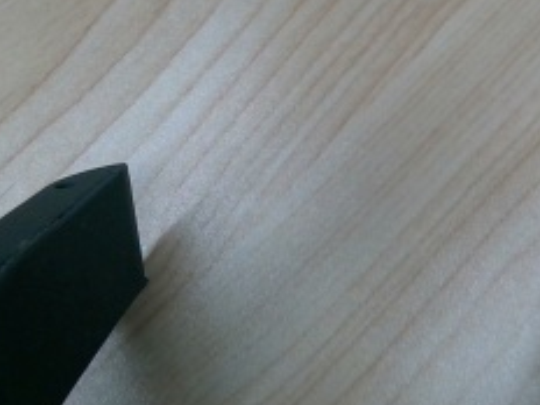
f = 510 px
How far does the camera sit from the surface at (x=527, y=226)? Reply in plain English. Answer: Measured from the camera, the surface at (x=527, y=226) is 94 millimeters away.
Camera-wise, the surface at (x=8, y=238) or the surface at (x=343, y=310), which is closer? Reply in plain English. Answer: Of the surface at (x=8, y=238) and the surface at (x=343, y=310), the camera is closer to the surface at (x=8, y=238).
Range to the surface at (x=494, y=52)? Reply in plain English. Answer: The surface at (x=494, y=52) is at a depth of 109 millimeters.
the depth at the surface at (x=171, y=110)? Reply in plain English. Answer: The surface at (x=171, y=110) sits 115 millimeters from the camera.
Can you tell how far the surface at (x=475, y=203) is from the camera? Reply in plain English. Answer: The distance between the lens and the surface at (x=475, y=203) is 97 millimeters.
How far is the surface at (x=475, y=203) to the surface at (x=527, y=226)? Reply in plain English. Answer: From the surface at (x=475, y=203) to the surface at (x=527, y=226) it is 11 millimeters.
